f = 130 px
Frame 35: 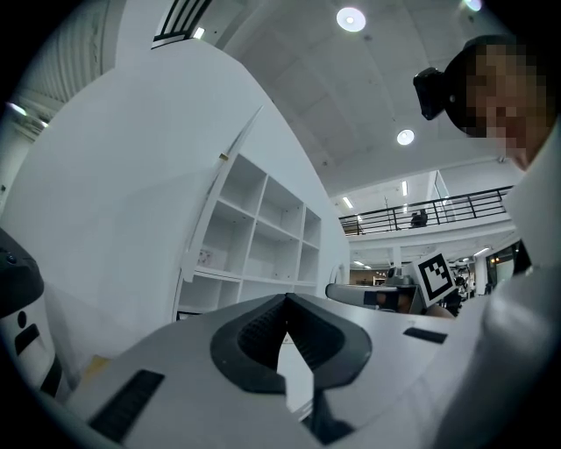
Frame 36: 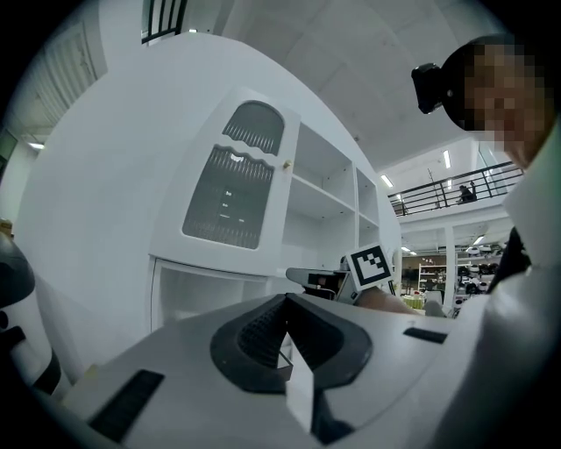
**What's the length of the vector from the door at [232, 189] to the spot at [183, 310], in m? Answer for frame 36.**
approx 0.48 m

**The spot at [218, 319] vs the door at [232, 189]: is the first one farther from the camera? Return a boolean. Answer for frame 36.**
False

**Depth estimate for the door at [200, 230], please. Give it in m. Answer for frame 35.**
That's 0.25 m.

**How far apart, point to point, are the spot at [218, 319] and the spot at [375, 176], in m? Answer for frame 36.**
Best guess: 2.05 m.

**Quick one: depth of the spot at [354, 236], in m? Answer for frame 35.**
Roughly 4.02 m.

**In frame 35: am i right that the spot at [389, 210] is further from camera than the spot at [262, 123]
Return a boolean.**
True

